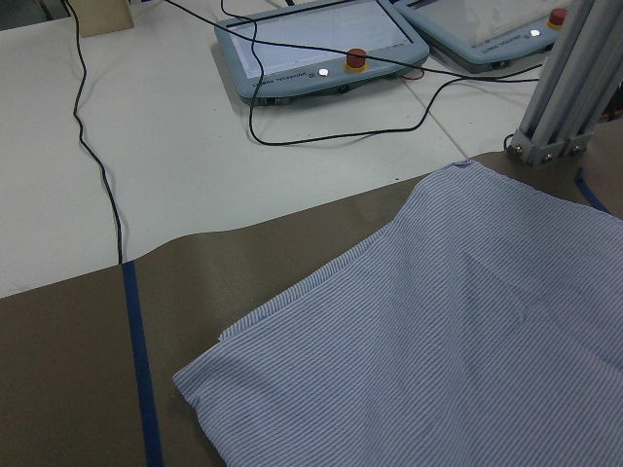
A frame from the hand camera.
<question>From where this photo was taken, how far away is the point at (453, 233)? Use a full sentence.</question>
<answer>The distance from the camera to the point at (453, 233) is 380 mm.</answer>
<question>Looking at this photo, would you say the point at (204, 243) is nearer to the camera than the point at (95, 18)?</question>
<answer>yes</answer>
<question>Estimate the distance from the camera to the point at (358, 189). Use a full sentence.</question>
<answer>The image puts the point at (358, 189) at a depth of 561 mm.</answer>
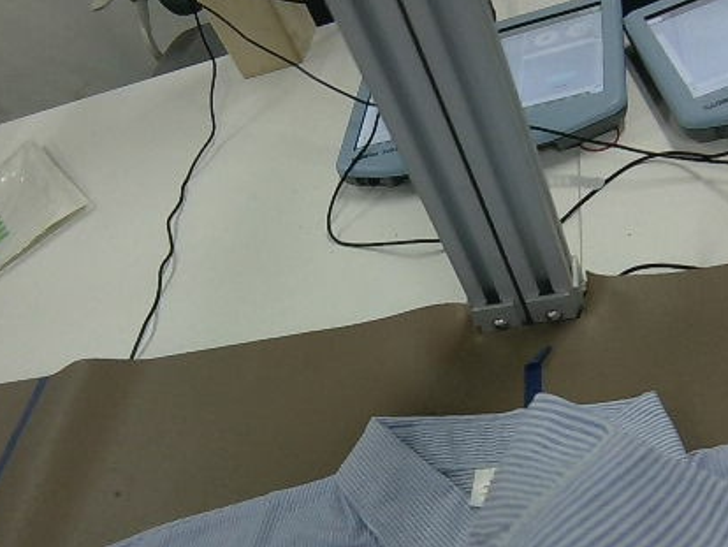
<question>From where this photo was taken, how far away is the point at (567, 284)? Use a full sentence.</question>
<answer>The distance from the camera to the point at (567, 284) is 457 mm.</answer>
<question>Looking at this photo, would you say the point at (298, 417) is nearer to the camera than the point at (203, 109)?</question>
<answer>yes</answer>
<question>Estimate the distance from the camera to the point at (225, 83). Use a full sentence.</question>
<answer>The image puts the point at (225, 83) at a depth of 1168 mm.</answer>
